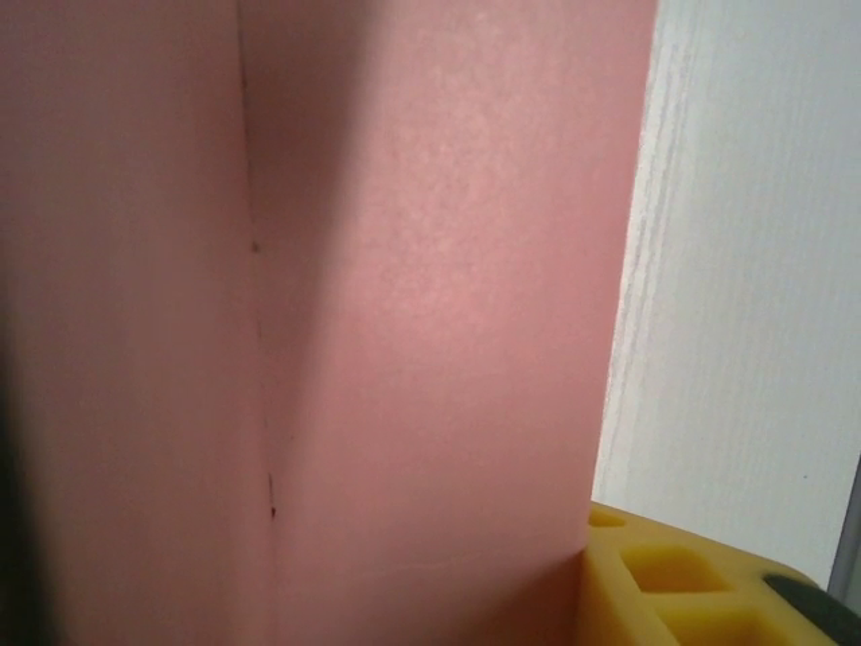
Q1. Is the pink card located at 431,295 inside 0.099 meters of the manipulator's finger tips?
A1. Yes.

